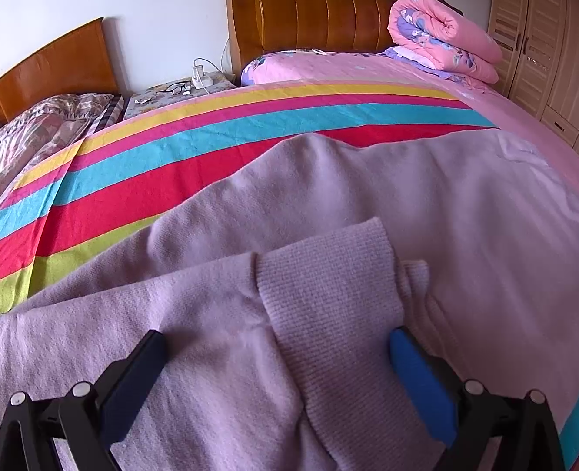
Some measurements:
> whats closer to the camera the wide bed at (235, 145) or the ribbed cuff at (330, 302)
In the comparison between the wide bed at (235, 145) and the ribbed cuff at (330, 302), the closer to the camera is the ribbed cuff.
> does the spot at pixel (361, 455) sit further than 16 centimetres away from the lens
nope
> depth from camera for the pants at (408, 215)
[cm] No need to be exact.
In camera coordinates, the pants at (408, 215) has a depth of 17 centimetres.
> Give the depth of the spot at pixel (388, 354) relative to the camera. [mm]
The distance between the lens and the spot at pixel (388, 354) is 93 millimetres.
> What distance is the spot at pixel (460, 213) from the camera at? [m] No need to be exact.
The z-distance from the camera to the spot at pixel (460, 213) is 0.18 metres.
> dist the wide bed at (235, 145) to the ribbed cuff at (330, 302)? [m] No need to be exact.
Straight-line distance, the wide bed at (235, 145) to the ribbed cuff at (330, 302): 0.19 metres.
